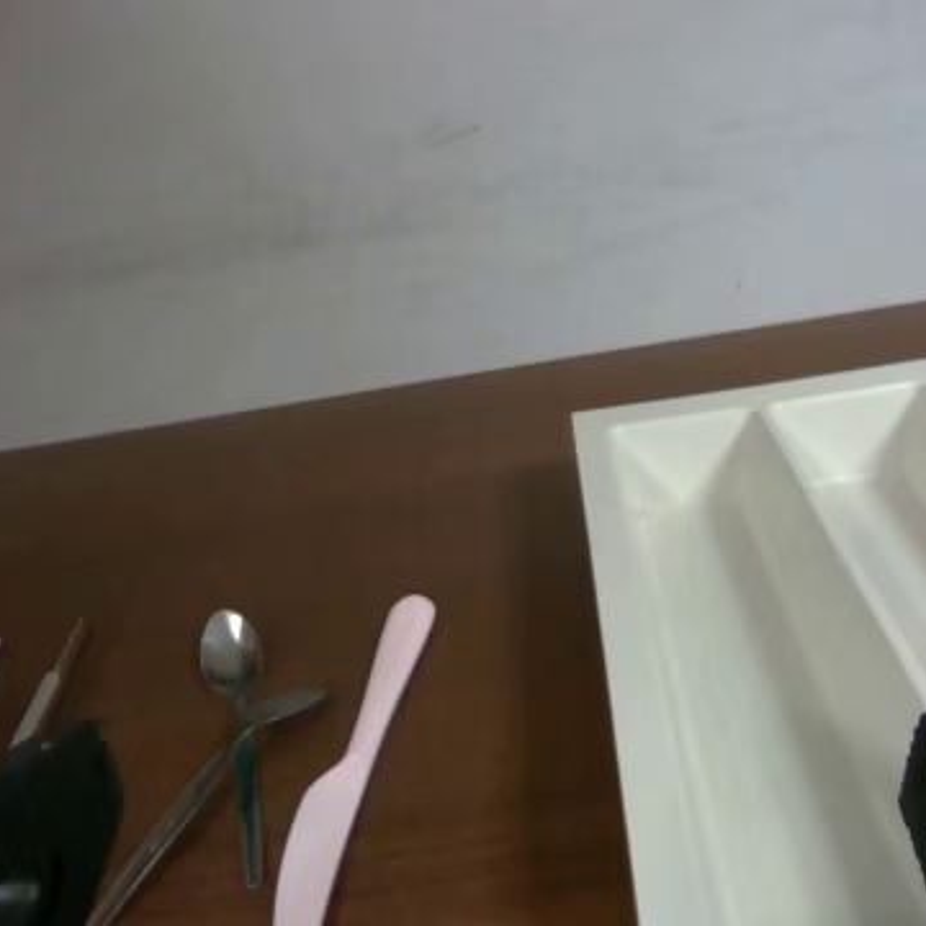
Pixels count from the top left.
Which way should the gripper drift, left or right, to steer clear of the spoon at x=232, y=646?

right

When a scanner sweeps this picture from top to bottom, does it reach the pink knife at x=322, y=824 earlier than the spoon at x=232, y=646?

no

